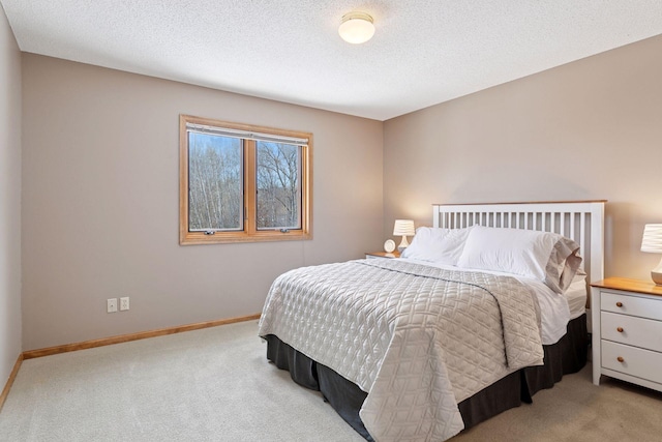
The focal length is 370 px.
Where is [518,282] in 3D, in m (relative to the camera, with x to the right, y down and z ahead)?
(1.19, 0.39, 2.35)

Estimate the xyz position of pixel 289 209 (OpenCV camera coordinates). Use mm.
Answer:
(-498, -135, 4395)

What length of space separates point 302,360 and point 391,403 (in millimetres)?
929

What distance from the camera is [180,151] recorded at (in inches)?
140

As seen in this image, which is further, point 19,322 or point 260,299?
point 260,299

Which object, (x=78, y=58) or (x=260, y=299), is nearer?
(x=78, y=58)

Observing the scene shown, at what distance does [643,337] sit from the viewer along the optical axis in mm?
2266

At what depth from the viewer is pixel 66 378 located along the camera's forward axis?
254 cm

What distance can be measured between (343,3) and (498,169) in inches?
89.5

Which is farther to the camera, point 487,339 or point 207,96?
point 207,96

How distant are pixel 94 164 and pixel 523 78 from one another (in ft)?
12.8

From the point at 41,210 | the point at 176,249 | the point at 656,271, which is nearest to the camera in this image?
the point at 656,271

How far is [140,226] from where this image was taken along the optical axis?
3361 mm

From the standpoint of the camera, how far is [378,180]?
501 cm

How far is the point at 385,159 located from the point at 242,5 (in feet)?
10.1

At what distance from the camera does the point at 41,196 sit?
2.95 metres

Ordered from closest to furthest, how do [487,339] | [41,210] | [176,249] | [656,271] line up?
1. [487,339]
2. [656,271]
3. [41,210]
4. [176,249]

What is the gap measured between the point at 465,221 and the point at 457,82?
1.39 meters

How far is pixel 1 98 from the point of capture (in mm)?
2232

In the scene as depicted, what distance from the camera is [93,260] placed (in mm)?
3150

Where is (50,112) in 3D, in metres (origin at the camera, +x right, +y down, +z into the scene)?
(-2.26, -0.87, 2.97)

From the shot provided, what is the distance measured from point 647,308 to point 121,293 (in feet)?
12.9

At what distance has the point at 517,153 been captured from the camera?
349 cm
